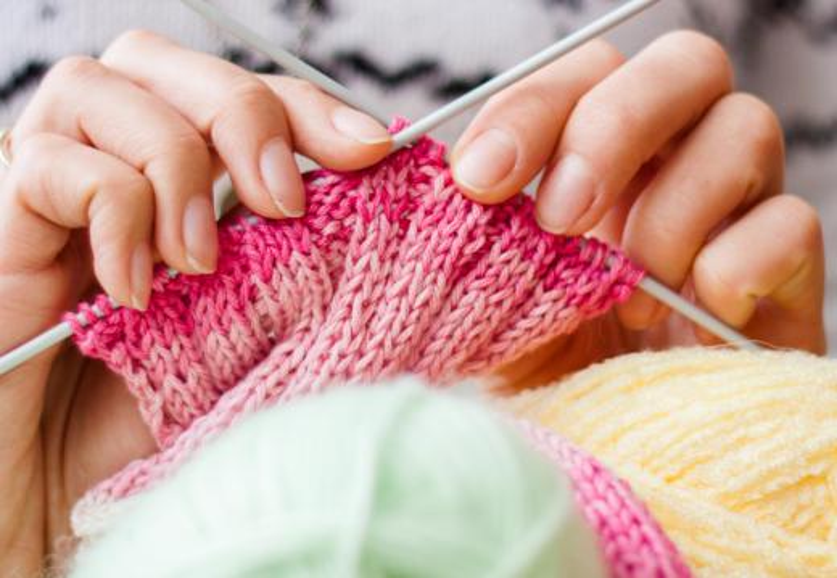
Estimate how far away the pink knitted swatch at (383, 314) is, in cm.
38.7
